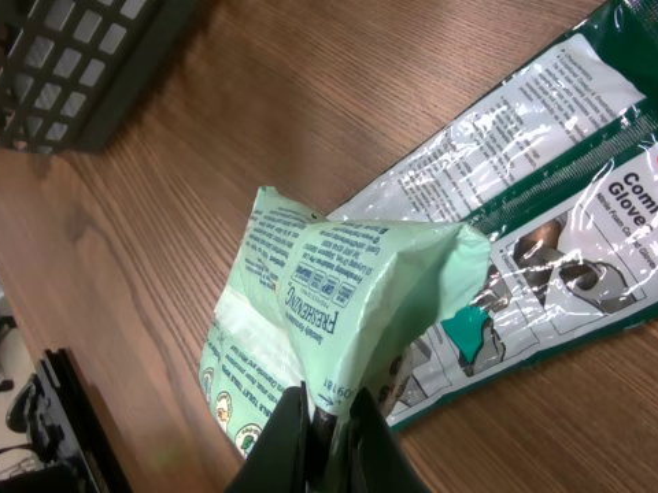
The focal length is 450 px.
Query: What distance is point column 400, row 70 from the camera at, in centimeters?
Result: The depth is 28 cm.
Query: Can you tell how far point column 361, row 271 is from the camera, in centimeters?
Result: About 9 cm from the camera.
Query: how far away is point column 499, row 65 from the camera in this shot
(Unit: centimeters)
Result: I'd say 25 cm.
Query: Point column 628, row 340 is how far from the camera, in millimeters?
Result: Its depth is about 200 mm.
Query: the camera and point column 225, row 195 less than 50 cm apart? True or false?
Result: True.
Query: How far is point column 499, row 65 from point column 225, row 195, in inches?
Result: My estimate is 8 in.
